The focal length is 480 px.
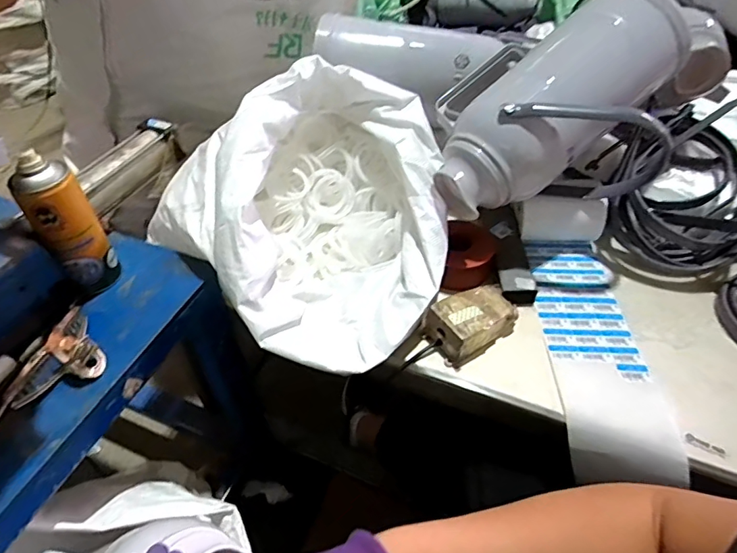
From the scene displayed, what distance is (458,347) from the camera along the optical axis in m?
0.585

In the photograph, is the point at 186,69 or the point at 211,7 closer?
the point at 211,7

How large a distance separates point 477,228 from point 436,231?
0.105 meters

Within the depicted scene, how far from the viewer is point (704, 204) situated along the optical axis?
2.410 feet

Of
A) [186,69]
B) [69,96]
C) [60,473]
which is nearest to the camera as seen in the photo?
[60,473]

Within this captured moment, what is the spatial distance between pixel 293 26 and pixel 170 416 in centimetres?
81.4

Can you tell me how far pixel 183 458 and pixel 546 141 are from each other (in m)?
1.063

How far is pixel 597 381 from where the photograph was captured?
57.2 centimetres

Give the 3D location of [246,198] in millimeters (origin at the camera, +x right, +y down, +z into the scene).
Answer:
(-143, -91, 550)

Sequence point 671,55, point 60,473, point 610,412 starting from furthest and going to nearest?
point 671,55 > point 610,412 > point 60,473

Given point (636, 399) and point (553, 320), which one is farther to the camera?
point (553, 320)

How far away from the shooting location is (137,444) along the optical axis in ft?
3.814

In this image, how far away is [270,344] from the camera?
55.2 centimetres

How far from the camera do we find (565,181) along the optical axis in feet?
2.585

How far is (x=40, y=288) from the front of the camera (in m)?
0.512

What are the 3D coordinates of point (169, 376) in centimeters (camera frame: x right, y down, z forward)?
(-42.2, 21.1, 100.1)

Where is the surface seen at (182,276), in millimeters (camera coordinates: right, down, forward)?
(-243, 0, 616)

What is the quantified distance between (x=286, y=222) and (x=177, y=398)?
54.1 centimetres

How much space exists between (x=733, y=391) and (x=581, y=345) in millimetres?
159

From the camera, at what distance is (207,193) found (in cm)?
59.1

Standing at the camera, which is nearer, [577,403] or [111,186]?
[577,403]

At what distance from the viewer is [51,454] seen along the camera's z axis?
46.1 cm

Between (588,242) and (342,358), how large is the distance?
0.418m
